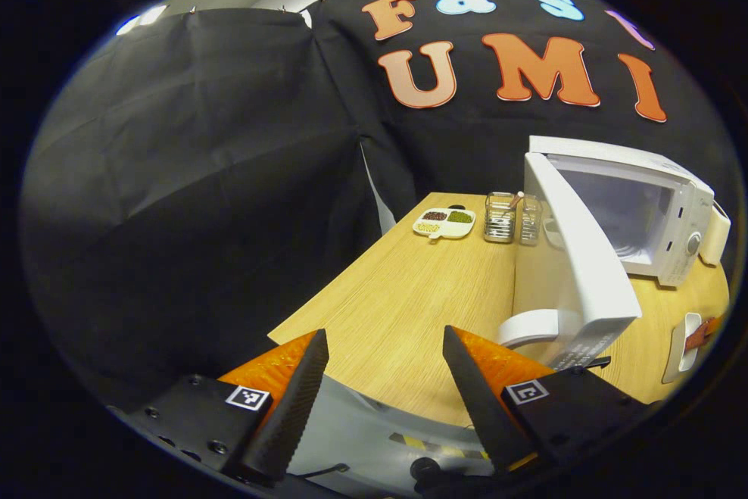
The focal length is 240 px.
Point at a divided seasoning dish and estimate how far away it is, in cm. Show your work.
Location: (445, 222)
Endpoints: (414, 223), (474, 223)
Size in pixels = 474 - 414 = 60 px
Actual size ≈ 16.0 cm
Depth = focal length · actual size / size in pixels = 240 · 16.0 / 60 = 64.0 cm
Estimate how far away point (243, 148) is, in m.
0.611
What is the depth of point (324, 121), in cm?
84.5
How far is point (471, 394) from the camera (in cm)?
7.8
